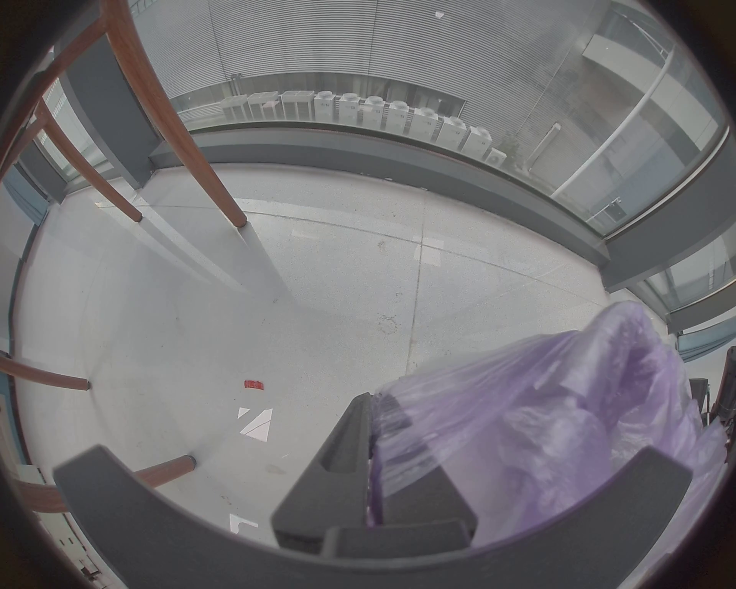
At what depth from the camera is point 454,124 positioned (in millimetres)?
295

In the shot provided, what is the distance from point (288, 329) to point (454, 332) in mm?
255

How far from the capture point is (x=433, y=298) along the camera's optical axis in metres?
0.313

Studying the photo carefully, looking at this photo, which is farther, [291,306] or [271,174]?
[271,174]

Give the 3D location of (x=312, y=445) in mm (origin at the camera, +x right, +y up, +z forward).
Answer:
(-77, -209, 230)

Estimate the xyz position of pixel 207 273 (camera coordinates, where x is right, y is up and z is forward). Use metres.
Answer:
(-0.275, 0.036, 0.285)

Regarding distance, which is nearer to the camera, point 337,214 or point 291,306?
point 291,306

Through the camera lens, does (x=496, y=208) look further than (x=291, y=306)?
Yes

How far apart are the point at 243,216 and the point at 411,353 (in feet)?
1.187

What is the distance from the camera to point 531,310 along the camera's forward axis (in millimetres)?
329

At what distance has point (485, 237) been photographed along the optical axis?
366 mm

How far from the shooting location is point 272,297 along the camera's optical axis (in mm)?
287

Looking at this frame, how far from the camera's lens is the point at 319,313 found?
0.287 metres

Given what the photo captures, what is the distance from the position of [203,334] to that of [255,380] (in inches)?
4.51

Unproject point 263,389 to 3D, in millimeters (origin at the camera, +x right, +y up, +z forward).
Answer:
(-147, -133, 246)

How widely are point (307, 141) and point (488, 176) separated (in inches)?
15.42

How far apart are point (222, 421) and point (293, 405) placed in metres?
0.119

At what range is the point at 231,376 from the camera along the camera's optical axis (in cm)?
24.4

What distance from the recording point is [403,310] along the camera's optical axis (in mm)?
302

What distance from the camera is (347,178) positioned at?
0.372 m

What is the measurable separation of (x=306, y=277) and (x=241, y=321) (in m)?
0.122
